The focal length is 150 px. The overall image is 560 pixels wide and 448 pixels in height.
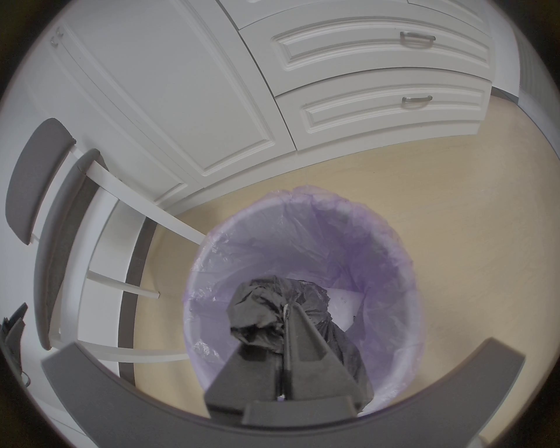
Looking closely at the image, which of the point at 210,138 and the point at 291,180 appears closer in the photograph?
the point at 210,138

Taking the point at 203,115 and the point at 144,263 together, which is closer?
the point at 203,115

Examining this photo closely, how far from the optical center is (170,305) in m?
0.490

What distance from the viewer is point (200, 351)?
0.398 feet

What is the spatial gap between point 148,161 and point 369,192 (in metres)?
0.764

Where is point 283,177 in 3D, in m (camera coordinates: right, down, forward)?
(0.015, -0.175, 0.545)

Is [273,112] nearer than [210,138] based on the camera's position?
Yes

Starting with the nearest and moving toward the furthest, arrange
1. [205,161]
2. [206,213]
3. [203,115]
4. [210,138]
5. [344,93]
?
1. [344,93]
2. [203,115]
3. [210,138]
4. [205,161]
5. [206,213]

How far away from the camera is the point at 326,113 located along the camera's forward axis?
0.343 meters

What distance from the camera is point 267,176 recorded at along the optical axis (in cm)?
56.0

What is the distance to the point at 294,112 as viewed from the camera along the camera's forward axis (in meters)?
0.345

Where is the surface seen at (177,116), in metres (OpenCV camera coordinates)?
(-0.289, -0.306, 0.320)

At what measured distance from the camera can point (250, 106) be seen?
12.86 inches

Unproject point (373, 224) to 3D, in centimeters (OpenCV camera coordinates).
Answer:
(7.8, 0.0, 11.4)

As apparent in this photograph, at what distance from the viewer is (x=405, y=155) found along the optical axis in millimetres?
376

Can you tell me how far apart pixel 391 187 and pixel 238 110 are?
18.48 inches

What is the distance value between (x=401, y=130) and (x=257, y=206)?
1.777ft

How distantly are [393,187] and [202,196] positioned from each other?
28.98 inches

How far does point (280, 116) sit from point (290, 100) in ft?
0.175

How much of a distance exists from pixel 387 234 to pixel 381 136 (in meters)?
0.477

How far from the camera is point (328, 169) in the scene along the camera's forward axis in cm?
47.8

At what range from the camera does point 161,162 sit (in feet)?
1.476

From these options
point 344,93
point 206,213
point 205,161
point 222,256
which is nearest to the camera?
point 222,256
